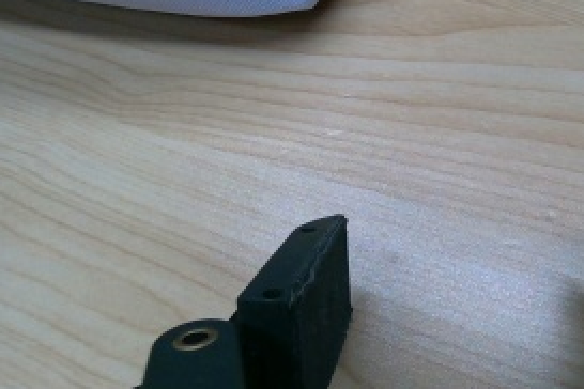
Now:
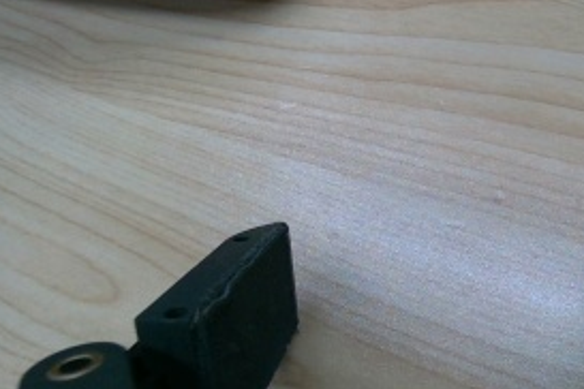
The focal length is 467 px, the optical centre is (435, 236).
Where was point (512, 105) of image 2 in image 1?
[552, 126]
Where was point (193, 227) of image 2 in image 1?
[254, 255]
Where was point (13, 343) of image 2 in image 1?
[85, 377]
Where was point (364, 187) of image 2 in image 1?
[418, 209]
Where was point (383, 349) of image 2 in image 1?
[455, 369]
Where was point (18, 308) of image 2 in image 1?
[86, 342]
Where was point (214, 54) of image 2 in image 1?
[257, 84]
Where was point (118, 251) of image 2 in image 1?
[180, 281]
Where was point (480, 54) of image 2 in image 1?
[516, 77]
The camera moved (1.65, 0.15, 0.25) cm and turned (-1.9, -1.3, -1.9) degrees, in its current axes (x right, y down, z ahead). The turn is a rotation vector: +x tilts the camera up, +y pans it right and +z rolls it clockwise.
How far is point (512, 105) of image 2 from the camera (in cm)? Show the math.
Match in image 1: (552, 126)
Lens distortion: small
Corrected for the turn = (552, 126) rotated by (1.9, 1.3, 1.9) degrees = (568, 113)
Parallax in x = 568 - 512 = 56 px
Pixels from centre = 568 - 435 = 133 px
Depth = (focal length · move right - pixels from centre · move ahead) / parallax = (467 · 1.65 - 133 · 0.25) / 56 = (770.55 - 33.25) / 56 = 737.3 / 56 = 13.2 cm
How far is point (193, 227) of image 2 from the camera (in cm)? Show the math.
Match in image 1: (254, 255)
Lens distortion: small
Corrected for the turn = (254, 255) rotated by (1.9, 1.3, 1.9) degrees = (266, 234)
Parallax in x = 266 - 193 = 73 px
Pixels from centre = 266 - 435 = -169 px
Depth = (focal length · move right - pixels from centre · move ahead) / parallax = (467 · 1.65 - (-169) · 0.25) / 73 = (770.55 - (-42.25)) / 73 = 812.8 / 73 = 11.1 cm
